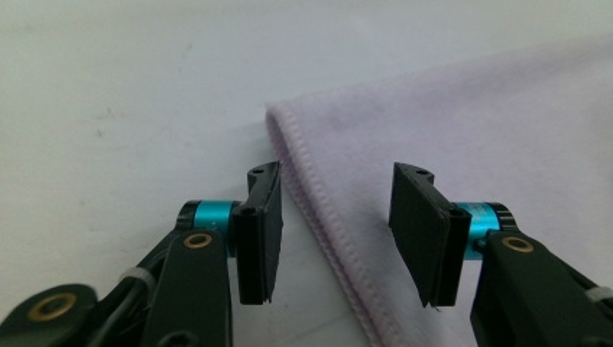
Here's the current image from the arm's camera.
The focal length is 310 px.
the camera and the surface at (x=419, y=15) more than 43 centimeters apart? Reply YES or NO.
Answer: NO
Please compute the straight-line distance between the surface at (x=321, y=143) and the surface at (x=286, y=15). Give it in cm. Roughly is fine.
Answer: Looks like 11 centimeters.
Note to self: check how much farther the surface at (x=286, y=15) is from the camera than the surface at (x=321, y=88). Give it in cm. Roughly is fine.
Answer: Roughly 3 centimeters farther from the camera.
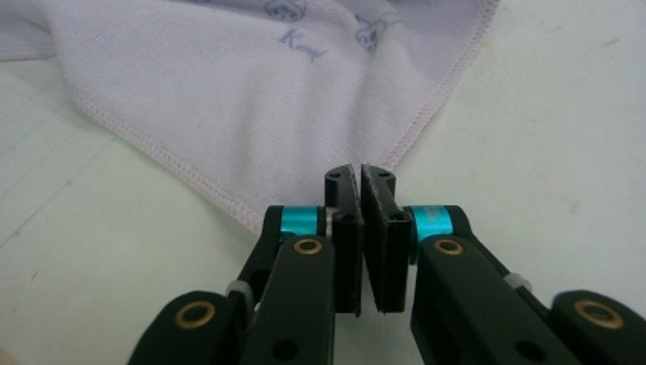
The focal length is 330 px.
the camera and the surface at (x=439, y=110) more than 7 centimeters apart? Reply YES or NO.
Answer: YES
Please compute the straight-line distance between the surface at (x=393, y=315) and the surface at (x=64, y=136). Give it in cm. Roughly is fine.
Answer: Looks like 16 centimeters.
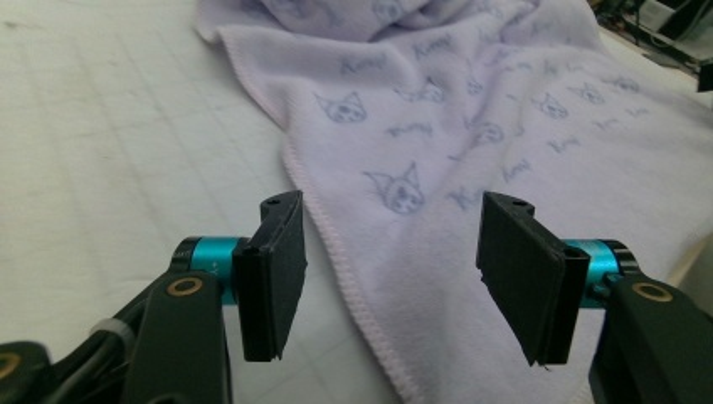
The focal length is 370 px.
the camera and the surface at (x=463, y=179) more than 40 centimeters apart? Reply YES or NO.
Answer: NO
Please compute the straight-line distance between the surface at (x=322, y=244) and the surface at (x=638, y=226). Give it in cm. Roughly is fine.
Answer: Looks like 17 centimeters.
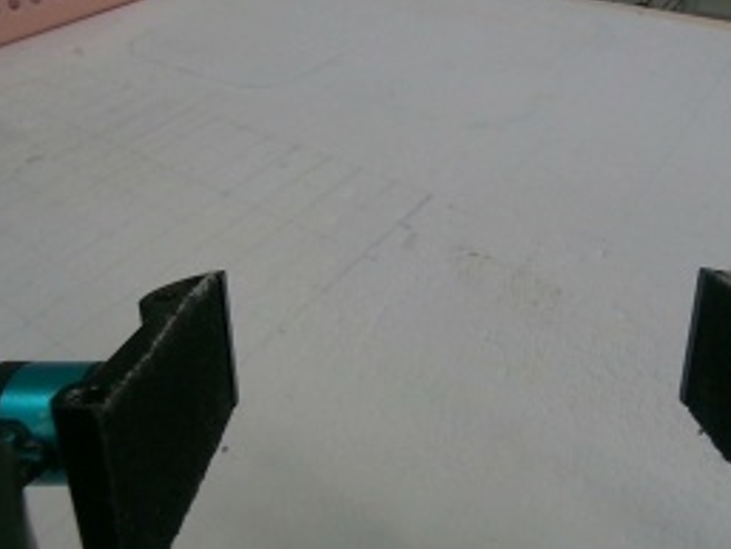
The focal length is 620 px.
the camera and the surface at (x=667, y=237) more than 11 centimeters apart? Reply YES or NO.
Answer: YES
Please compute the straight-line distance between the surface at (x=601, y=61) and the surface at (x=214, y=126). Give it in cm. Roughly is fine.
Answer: Looks like 23 centimeters.
